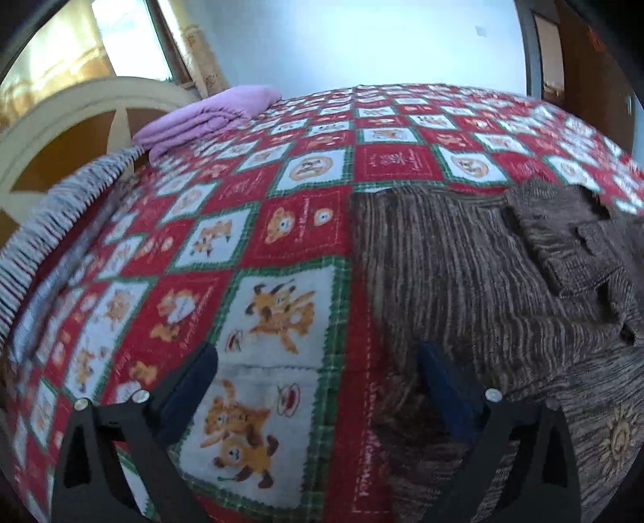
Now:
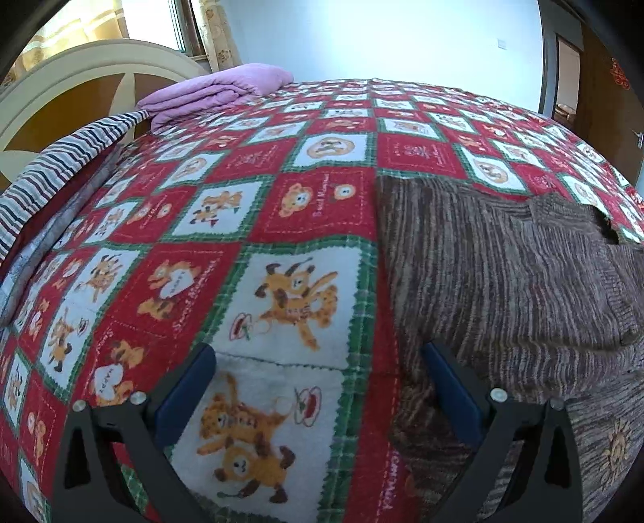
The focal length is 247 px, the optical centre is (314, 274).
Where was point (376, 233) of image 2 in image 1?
[350, 246]
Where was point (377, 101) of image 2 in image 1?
[360, 110]
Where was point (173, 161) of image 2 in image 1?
[172, 195]
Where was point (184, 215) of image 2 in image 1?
[185, 247]
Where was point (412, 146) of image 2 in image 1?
[389, 154]
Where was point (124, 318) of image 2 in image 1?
[139, 342]
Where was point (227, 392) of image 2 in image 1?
[224, 395]
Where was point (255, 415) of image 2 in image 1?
[246, 411]
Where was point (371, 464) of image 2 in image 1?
[342, 452]
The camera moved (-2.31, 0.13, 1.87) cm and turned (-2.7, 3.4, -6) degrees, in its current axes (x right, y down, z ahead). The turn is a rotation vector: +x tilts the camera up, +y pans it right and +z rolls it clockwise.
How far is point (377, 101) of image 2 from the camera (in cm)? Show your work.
In image 1: (360, 110)
Lens distortion: too large to triangulate
Depth by eye ≈ 42.9 cm
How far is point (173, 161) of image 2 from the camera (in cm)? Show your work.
In image 1: (172, 195)
Lens distortion: too large to triangulate
Depth by eye ≈ 32.2 cm
